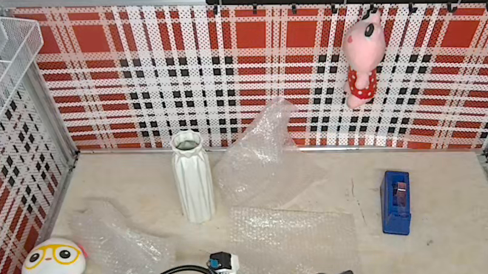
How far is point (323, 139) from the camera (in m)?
1.278
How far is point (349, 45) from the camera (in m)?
0.933
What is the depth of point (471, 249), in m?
1.041
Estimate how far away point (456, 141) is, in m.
1.264
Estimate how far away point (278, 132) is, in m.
1.184
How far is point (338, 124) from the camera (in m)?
1.251
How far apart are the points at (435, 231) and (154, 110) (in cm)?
77.8
